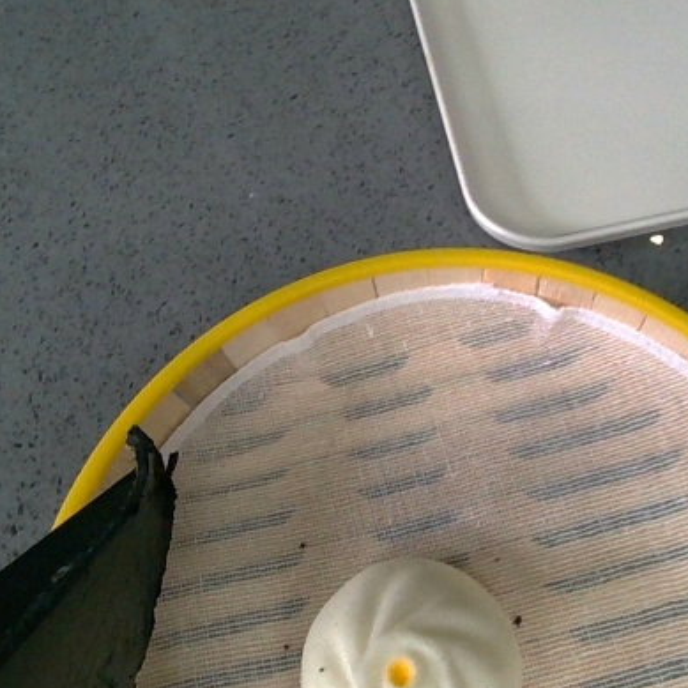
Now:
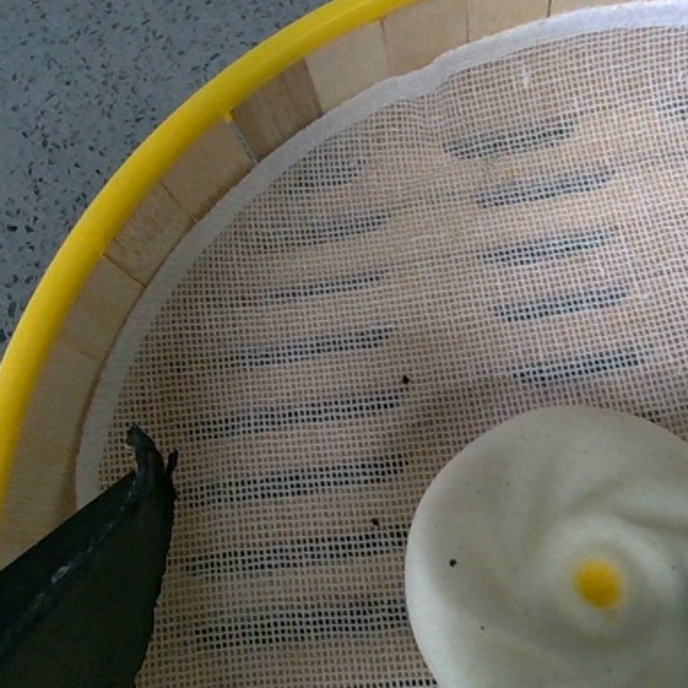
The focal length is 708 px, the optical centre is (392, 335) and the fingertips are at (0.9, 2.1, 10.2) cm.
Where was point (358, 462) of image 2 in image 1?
[273, 606]
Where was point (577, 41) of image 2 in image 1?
[399, 308]
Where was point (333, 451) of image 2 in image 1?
[256, 600]
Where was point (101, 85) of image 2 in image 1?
[81, 330]
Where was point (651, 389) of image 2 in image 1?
[461, 538]
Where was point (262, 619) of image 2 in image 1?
out of view
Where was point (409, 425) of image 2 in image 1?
[306, 577]
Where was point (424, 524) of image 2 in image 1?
[309, 645]
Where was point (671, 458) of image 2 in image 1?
[452, 589]
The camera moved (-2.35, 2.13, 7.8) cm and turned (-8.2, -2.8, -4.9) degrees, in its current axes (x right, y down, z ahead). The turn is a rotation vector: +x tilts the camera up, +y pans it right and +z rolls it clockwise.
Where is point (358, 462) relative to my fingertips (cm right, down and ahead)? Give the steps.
Same point in image 1: (273, 606)
Lens distortion: small
Corrected for the turn = (273, 606) rotated by (8.2, 2.8, 4.9) degrees = (295, 485)
Shift in x = 295 - 358 = -63 px
Pixels from centre = 295 - 392 = -97 px
Depth = (focal length · move right - pixels from centre · move ahead) / shift = (708 · (-2.35) - (-97) · 7.8) / (-63) = (-1663.8 - (-756.6)) / (-63) = -907.2 / (-63) = 14.4 cm
Right of the camera = (x - centre x) · depth / focal length = (358 - 392) · 14.4 / 708 = -0.7 cm
Down from the camera = (y - centre y) · depth / focal length = (462 - 335) · 14.4 / 708 = 2.6 cm
From the fingertips = (right, down, depth) - fingertips = (-0.7, 2.6, 14.4) - (0.9, 2.1, 10.2) = (-1.6, 0.5, 4.2) cm
If I closed now, would that point be between the fingertips? no
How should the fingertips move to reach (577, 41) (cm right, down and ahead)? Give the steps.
Same point in image 1: (399, 308)
Lens distortion: small
Corrected for the turn = (399, 308) rotated by (8.2, 2.8, 4.9) degrees = (441, 207)
Shift in y = 207 - 41 = 166 px
Pixels from centre = 207 - 335 = -128 px
Depth = (focal length · move down - pixels from centre · move ahead) / shift = (708 · 2.13 - (-128) · 7.8) / 166 = (1508.04 - (-998.4)) / 166 = 2506.44 / 166 = 15.1 cm
Right of the camera = (x - centre x) · depth / focal length = (577 - 392) · 15.1 / 708 = 3.9 cm
Down from the camera = (y - centre y) · depth / focal length = (41 - 335) · 15.1 / 708 = -6.3 cm
From the fingertips = (right, down, depth) - fingertips = (3.9, -6.3, 15.1) - (0.9, 2.1, 10.2) = (3.0, -8.4, 4.9) cm
If I closed now, would that point be between the fingertips? no
